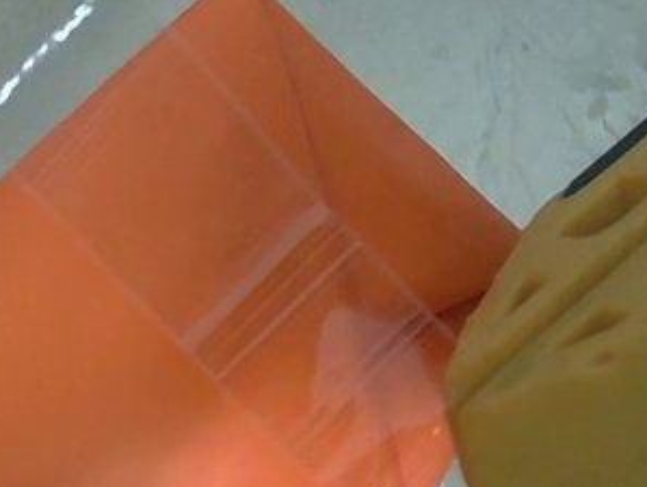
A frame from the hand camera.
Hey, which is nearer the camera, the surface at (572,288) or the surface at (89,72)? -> The surface at (572,288).
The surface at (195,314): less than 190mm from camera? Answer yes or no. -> Yes.
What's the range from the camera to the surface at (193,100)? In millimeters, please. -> About 108mm.
